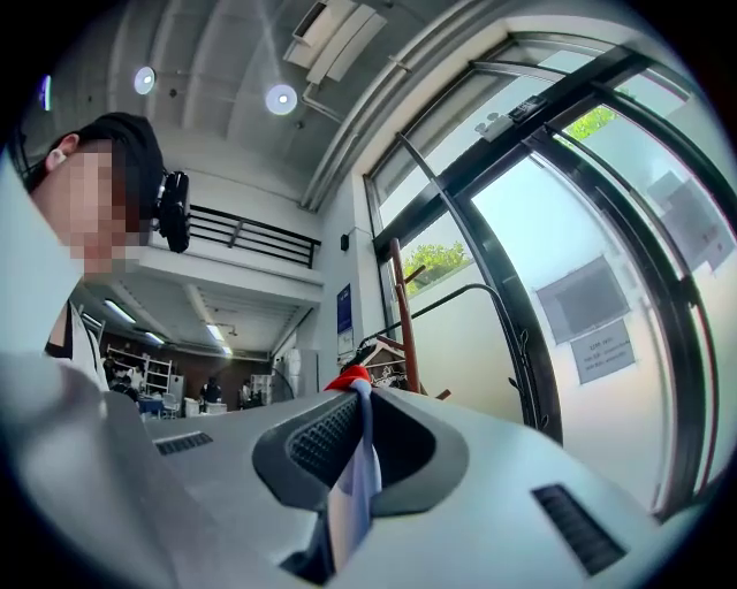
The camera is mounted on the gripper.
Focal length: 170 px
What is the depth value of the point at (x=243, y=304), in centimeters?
Depth: 282.1 cm.
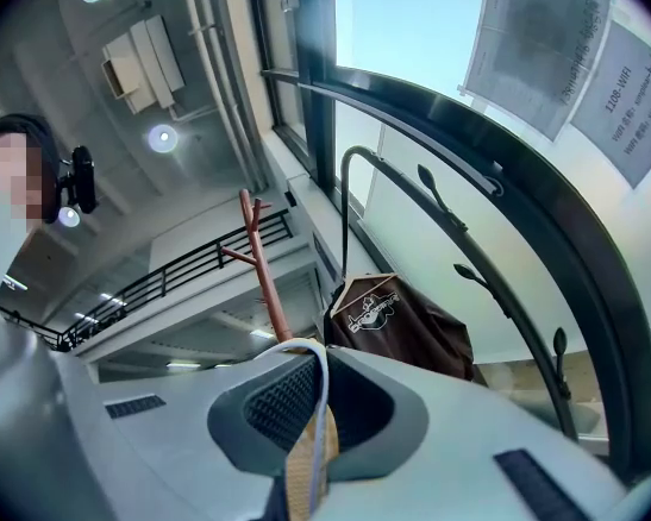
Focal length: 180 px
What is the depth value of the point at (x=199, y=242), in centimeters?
Depth: 315.2 cm.
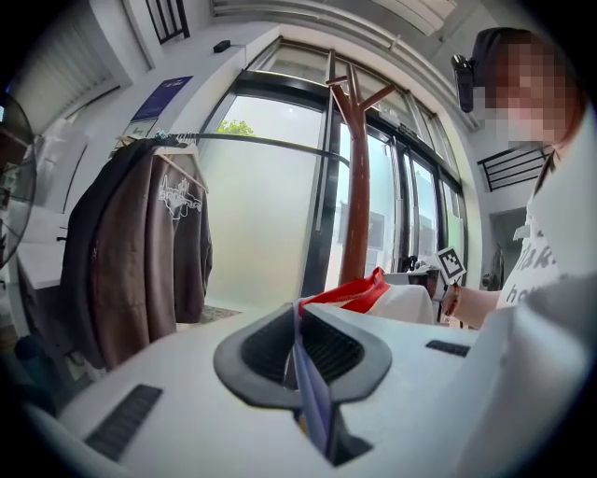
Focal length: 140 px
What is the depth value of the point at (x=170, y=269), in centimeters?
Depth: 35.9 cm.
